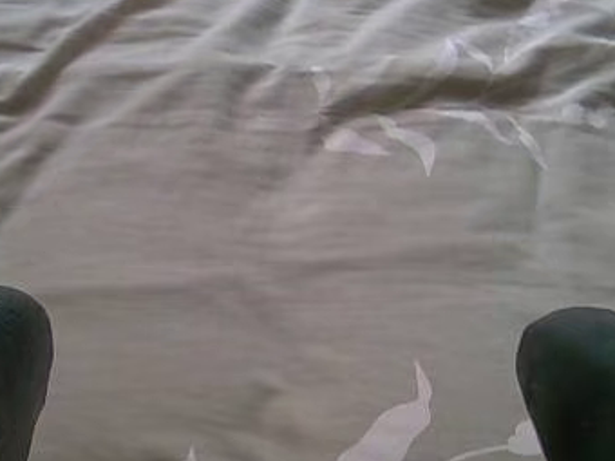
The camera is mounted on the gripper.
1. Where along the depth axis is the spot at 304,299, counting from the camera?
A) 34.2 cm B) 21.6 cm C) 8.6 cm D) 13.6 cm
A) 34.2 cm
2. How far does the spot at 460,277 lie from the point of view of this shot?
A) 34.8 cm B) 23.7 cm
A) 34.8 cm
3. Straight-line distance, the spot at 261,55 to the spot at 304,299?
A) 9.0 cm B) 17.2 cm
B) 17.2 cm
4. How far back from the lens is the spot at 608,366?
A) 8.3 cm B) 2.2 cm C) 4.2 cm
A) 8.3 cm
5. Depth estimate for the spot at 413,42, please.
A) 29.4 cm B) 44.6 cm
B) 44.6 cm
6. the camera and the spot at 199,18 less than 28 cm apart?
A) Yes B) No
B) No
